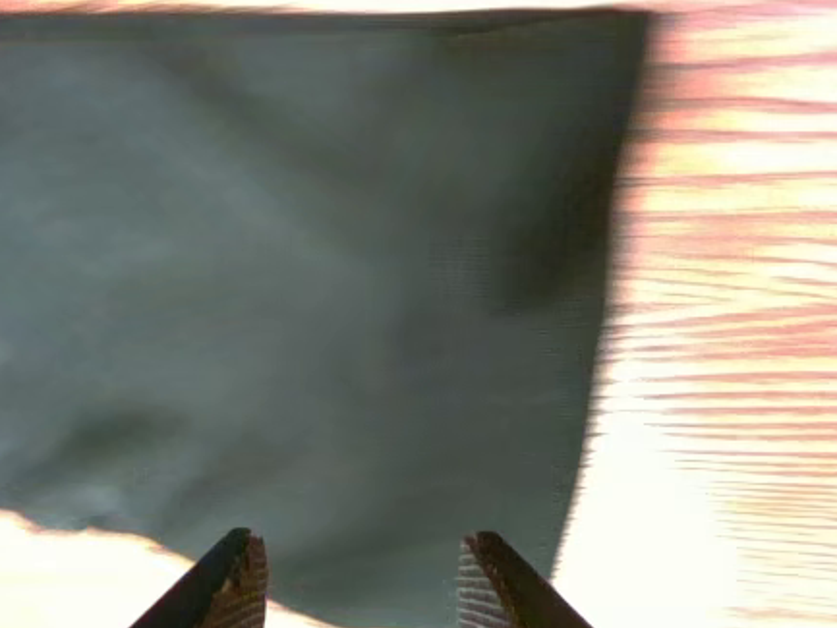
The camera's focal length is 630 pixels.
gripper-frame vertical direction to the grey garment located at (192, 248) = up
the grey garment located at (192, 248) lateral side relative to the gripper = left
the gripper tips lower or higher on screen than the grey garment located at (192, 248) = lower
